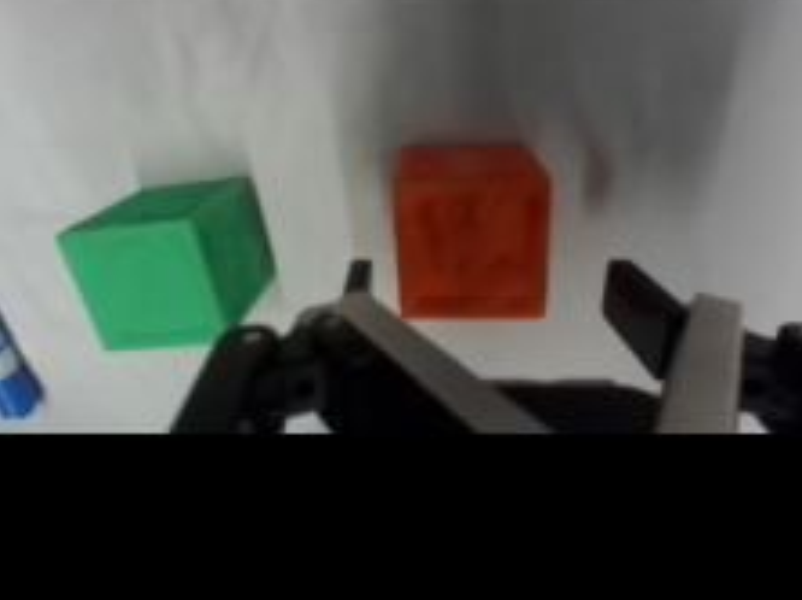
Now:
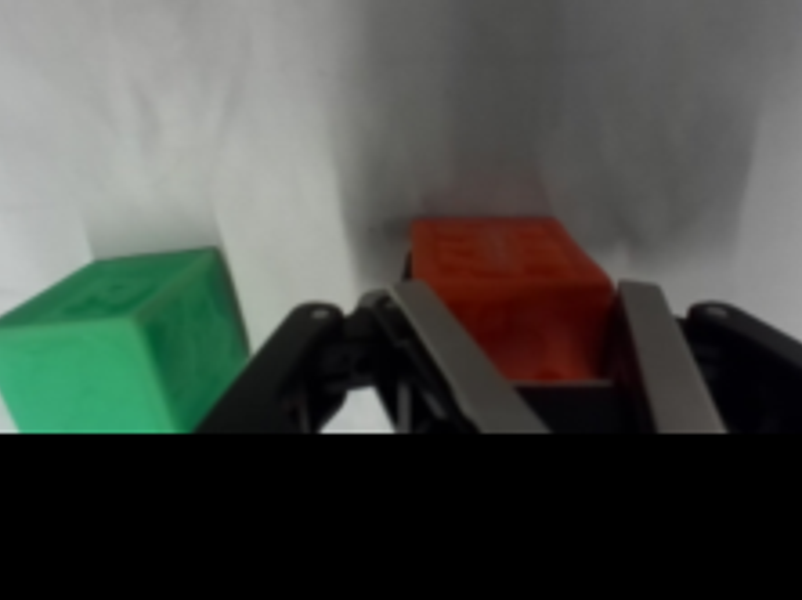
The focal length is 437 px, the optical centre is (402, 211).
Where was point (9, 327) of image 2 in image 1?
[81, 231]
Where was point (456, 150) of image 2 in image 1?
[453, 87]
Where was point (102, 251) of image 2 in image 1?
[147, 179]
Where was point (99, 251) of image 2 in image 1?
[144, 179]
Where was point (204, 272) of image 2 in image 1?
[237, 197]
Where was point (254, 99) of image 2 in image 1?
[279, 44]
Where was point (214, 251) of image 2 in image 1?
[245, 179]
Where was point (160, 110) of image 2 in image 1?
[198, 54]
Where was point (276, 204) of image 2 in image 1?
[297, 137]
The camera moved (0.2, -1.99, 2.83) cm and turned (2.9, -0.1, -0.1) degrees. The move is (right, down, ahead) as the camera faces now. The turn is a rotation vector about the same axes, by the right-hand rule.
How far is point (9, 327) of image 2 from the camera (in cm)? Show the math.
Same point in image 1: (81, 231)
Lens distortion: small
Corrected for the turn = (81, 231) rotated by (-2.9, 0.1, 0.1) degrees = (81, 253)
Parallax in y = 253 - 327 = -74 px
Pixels from centre = 253 - 211 = 42 px
Depth = (focal length * move down - pixels from centre * move ahead) / parallax = (437 * (-1.99) - 42 * 2.83) / (-74) = (-869.63 - 118.86) / (-74) = -988.49 / (-74) = 13.4 cm
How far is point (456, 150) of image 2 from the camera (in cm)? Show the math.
Same point in image 1: (453, 87)
Lens distortion: small
Corrected for the turn = (453, 87) rotated by (-2.9, 0.1, 0.1) degrees = (453, 111)
Parallax in y = 111 - 150 = -39 px
Pixels from centre = 111 - 211 = -100 px
Depth = (focal length * move down - pixels from centre * move ahead) / parallax = (437 * (-1.99) - (-100) * 2.83) / (-39) = (-869.63 - (-283)) / (-39) = -586.63 / (-39) = 15.0 cm
